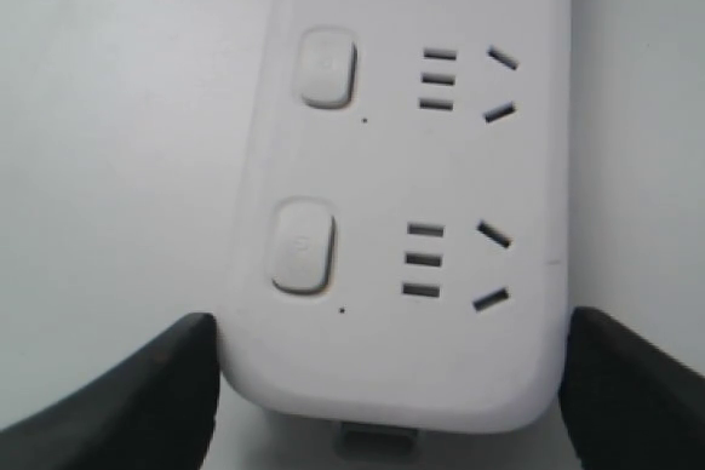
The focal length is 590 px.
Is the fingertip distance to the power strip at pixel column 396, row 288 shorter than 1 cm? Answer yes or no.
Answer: No.
